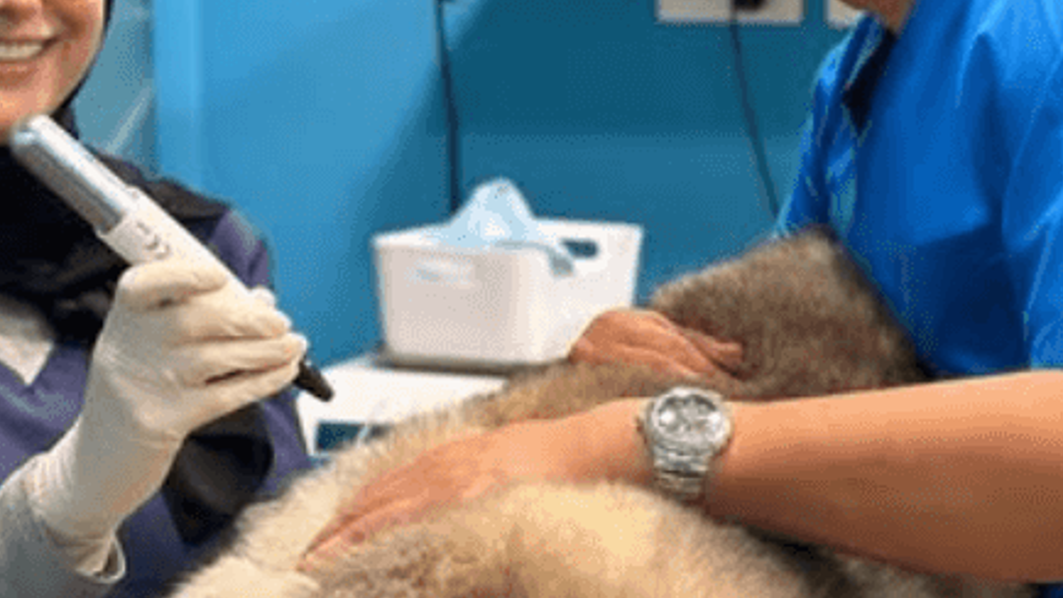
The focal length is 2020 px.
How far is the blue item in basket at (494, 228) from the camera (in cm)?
271.5
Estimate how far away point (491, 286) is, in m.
2.645
